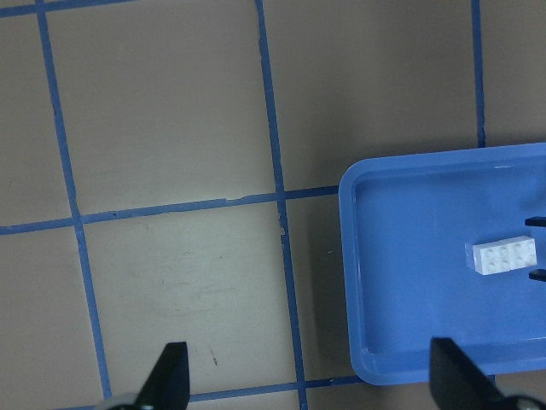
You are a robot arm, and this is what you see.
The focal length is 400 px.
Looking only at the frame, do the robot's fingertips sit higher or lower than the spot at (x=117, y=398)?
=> In the frame, the robot's fingertips appear higher than the spot at (x=117, y=398).
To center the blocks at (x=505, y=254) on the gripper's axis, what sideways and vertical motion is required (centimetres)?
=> The sideways and vertical offset from the gripper's axis to the blocks at (x=505, y=254) is 25cm to the right and 3cm down.
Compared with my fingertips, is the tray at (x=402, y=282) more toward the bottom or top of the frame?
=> The tray at (x=402, y=282) is closer to the top edge than the fingertips.
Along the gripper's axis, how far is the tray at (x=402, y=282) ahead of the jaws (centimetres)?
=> About 32cm along the axis.
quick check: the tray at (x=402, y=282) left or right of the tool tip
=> Pretty sure it's right.
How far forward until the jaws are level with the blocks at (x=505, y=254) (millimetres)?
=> The blocks at (x=505, y=254): 299mm.
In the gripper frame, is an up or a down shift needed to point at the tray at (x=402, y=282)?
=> For pointing at the tray at (x=402, y=282), the required vertical shift in the gripper's own frame is down.
